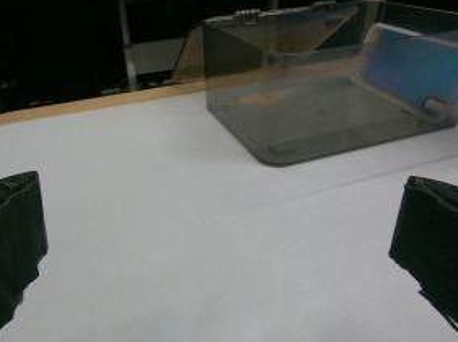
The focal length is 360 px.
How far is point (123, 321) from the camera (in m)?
0.19
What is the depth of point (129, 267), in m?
0.23
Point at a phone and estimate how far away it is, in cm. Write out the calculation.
Location: (419, 64)
Opposite edges: (405, 109), (426, 35)
Span in the image = sqrt((426 - 405)^2 + (109 - 35)^2) = 77 px
Actual span ≈ 6.3 cm
Distance from the camera = focal length * actual span / span in the image = 360 * 6.3 / 77 = 29.5 cm
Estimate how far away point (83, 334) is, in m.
0.19
